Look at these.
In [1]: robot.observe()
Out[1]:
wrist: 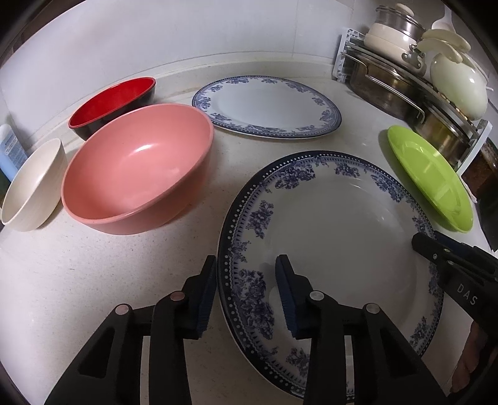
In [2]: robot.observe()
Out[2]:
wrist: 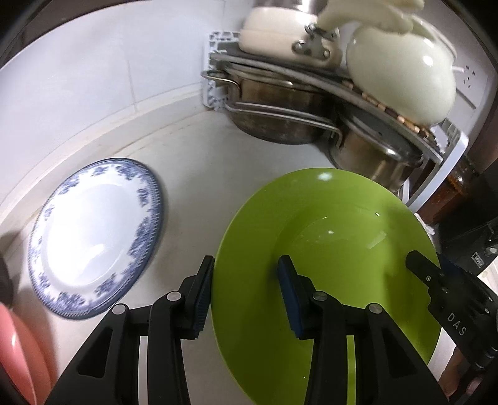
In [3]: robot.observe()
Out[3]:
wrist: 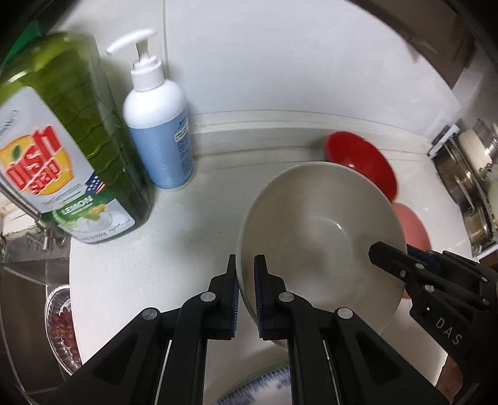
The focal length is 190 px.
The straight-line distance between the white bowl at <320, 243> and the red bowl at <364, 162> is 17.5 cm.
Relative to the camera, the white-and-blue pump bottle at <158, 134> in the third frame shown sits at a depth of 13.8 cm.
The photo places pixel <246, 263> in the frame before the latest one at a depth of 11.3 cm.
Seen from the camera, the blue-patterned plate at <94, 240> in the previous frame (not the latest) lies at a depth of 16.0 cm.
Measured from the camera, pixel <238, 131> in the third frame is 23.5 cm away.
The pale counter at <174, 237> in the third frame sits 20.0 cm from the camera.
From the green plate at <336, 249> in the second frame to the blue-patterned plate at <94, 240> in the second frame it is 24.3 cm.
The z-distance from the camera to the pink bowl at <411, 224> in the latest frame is 20.0 cm.
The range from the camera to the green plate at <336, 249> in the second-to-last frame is 14.1 cm.
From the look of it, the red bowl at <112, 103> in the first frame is 18.6 cm from the camera.
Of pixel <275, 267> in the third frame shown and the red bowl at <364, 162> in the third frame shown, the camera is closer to pixel <275, 267> in the third frame shown.
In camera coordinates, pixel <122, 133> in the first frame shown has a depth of 14.1 cm.
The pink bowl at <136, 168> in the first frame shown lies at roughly 15.2 cm from the camera.
